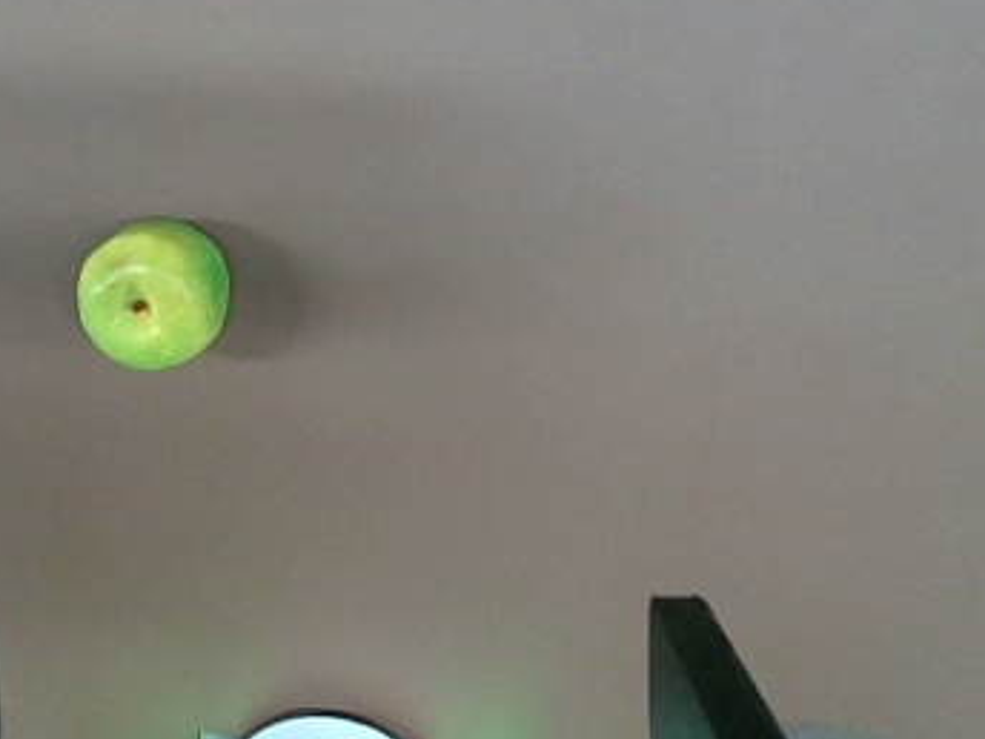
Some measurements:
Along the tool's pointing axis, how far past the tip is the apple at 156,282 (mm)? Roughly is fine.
420 mm

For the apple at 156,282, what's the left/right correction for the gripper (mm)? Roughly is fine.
left by 111 mm

